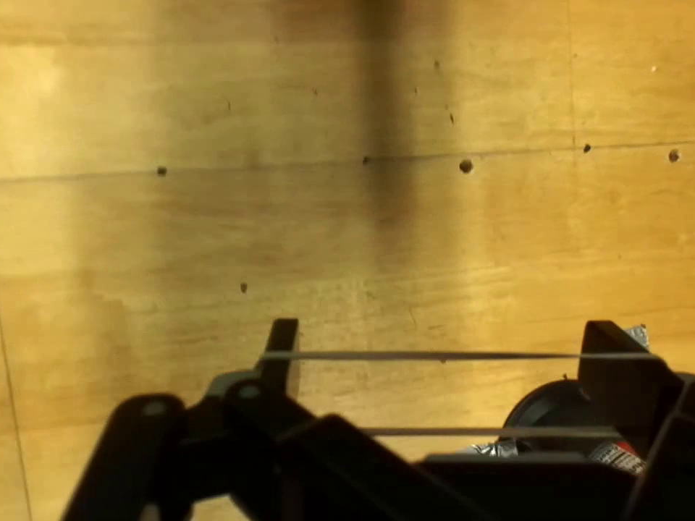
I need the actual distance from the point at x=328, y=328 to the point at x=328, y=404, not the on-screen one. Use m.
About 0.051 metres
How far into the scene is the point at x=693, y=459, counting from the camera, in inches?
About 3.4 inches
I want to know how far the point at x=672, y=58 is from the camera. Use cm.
About 38.5 centimetres
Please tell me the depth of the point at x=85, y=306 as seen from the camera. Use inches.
About 12.7 inches
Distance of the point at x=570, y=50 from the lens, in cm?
About 37.0 centimetres
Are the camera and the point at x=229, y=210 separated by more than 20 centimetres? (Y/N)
Y
